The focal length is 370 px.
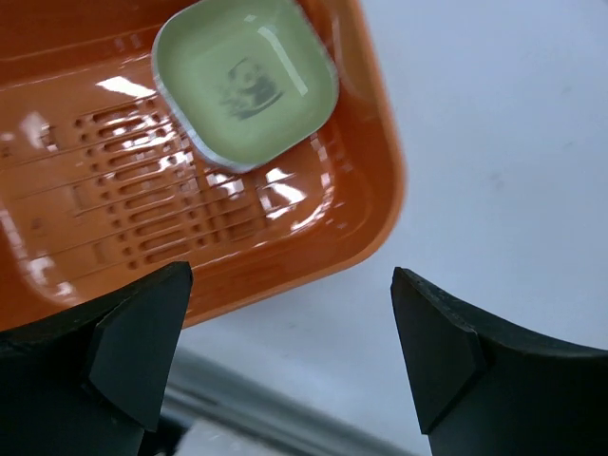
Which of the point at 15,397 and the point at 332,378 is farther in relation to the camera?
the point at 332,378

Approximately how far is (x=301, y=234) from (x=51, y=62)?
299 millimetres

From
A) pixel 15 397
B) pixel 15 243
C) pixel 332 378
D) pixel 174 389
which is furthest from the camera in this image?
pixel 332 378

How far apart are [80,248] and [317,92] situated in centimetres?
29.3

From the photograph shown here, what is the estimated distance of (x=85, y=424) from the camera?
0.08 metres

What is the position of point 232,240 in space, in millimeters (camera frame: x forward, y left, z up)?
(421, 81, -10)

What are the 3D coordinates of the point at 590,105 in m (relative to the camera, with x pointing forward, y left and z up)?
(0.532, -0.413, 0.181)

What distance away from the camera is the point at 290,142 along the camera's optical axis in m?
0.35

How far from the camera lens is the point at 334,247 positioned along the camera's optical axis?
1.101 ft

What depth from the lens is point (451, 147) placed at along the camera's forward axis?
0.49m

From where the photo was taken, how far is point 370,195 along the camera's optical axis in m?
0.34

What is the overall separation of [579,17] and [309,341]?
58.0cm

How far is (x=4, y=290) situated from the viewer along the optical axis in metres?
0.35

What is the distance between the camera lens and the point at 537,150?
0.52m

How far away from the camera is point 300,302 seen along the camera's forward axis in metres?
0.46

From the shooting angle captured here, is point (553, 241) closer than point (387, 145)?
No

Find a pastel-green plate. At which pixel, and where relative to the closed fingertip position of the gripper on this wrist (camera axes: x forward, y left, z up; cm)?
[245, 81], offset (20.8, 5.0, 16.1)

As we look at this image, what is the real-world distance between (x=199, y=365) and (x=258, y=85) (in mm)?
323
